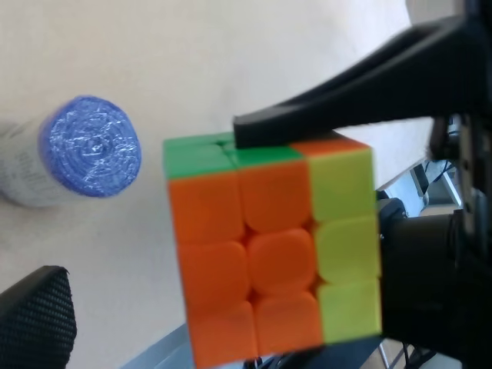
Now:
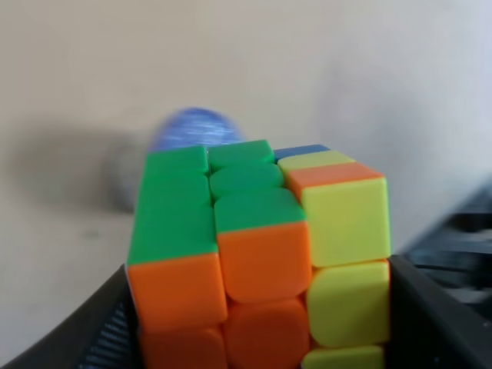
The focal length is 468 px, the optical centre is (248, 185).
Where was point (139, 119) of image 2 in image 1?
[20, 109]
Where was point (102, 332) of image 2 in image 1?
on the gripper
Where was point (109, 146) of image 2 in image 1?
out of view
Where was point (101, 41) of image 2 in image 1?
out of view
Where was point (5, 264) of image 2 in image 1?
out of view
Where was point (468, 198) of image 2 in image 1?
hidden
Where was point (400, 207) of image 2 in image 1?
hidden
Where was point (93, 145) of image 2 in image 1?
out of view
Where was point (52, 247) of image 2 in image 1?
out of view
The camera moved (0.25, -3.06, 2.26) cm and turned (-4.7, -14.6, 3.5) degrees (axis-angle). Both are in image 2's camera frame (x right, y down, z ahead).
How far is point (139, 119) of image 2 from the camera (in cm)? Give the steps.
Same point in image 1: (20, 109)
Lens distortion: small
Without the rotation = (20, 109) rotated by (4.7, 14.6, -3.5) degrees = (147, 87)
Disparity in y = 87 - 119 = -32 px
Pixels from centre = 87 - 185 = -98 px
Depth = (focal length × move down - pixels from centre × move ahead) / disparity = (468 × (-3.06) - (-98) × 2.26) / (-32) = (-1432.08 - (-221.48)) / (-32) = -1210.6 / (-32) = 37.8 cm
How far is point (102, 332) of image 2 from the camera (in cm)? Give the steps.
Same point in image 1: it moves with the camera, so can't triangulate
Estimated depth ≈ 9.3 cm
